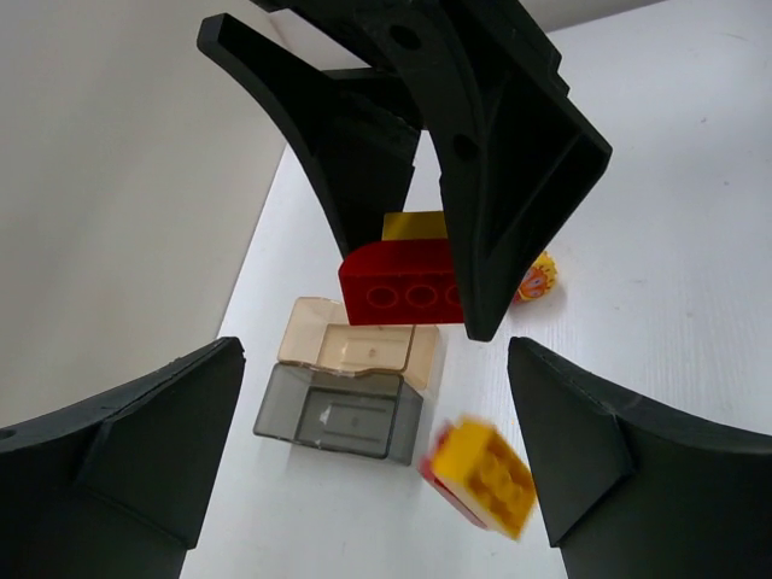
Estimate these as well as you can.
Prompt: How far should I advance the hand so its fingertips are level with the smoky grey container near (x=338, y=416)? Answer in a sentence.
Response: Ignoring sideways offset, the smoky grey container near (x=338, y=416) is ahead of the fingertips along the gripper's axis by 14.7 centimeters.

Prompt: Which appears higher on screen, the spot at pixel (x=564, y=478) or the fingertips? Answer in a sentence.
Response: The fingertips are higher in the image.

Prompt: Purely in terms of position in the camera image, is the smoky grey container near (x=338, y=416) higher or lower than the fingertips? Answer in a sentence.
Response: In the camera image, the smoky grey container near (x=338, y=416) appears lower than the fingertips.

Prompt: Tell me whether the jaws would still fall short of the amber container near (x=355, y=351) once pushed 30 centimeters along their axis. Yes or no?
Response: No.

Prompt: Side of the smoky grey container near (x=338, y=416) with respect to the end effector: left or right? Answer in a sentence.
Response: In the photo, the smoky grey container near (x=338, y=416) is found to the left of the gripper.

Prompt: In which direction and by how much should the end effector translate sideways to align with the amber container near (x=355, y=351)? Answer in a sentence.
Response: The sideways correction needed to align the end effector with the amber container near (x=355, y=351) is 3.4 centimeters to the left.

